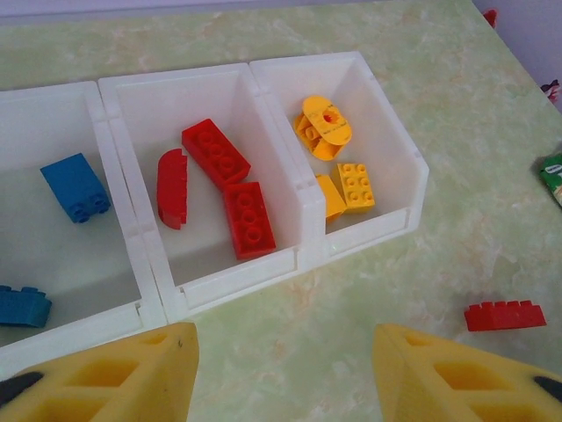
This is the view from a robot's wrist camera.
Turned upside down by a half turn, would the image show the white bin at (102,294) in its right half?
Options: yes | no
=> yes
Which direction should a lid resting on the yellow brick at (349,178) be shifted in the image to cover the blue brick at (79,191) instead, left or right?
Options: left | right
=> left
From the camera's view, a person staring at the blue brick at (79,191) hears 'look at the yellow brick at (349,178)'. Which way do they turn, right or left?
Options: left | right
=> right
